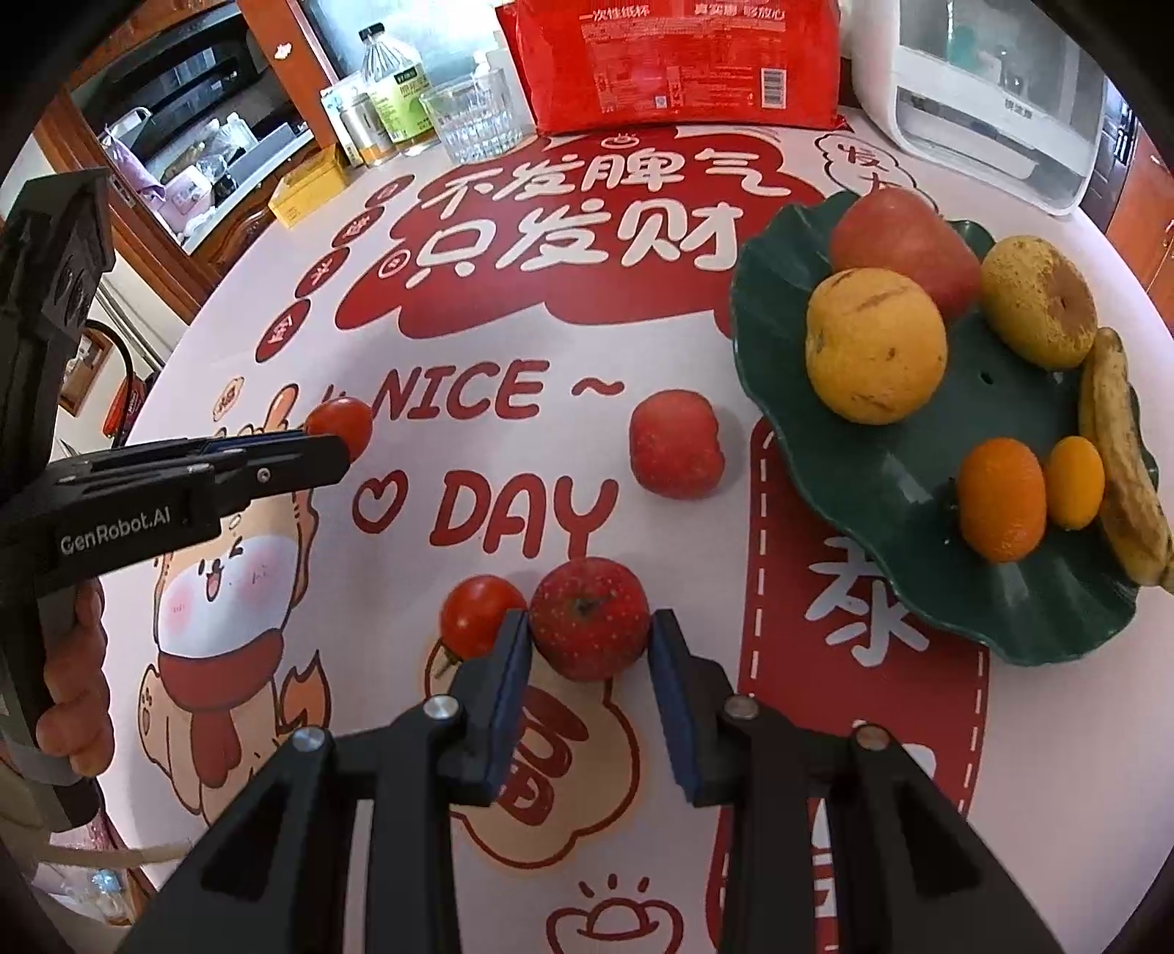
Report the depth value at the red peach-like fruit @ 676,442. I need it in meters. about 0.126 meters
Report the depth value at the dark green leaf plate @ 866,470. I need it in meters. about 0.125 meters
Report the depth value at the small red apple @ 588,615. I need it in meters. about 0.110 meters
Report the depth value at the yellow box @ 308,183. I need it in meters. about 0.360 meters
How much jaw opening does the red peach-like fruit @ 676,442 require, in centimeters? about 2.7 centimeters
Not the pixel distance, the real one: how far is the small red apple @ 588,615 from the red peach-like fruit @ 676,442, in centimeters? about 5.5 centimeters
